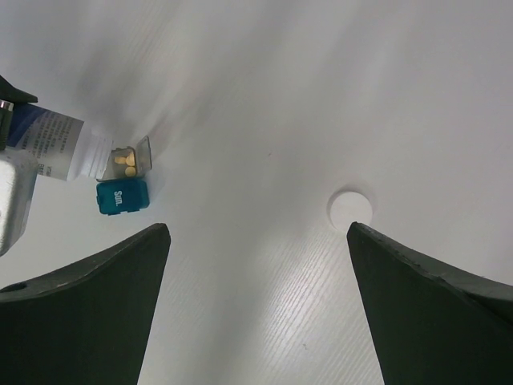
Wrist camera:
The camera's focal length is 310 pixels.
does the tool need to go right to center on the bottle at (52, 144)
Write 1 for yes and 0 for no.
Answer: 0
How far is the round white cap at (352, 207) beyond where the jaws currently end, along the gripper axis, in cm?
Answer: 9.2 centimeters
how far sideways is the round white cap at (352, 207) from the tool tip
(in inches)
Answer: 3.4 inches right
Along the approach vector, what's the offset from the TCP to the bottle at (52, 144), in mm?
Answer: 87 millimeters
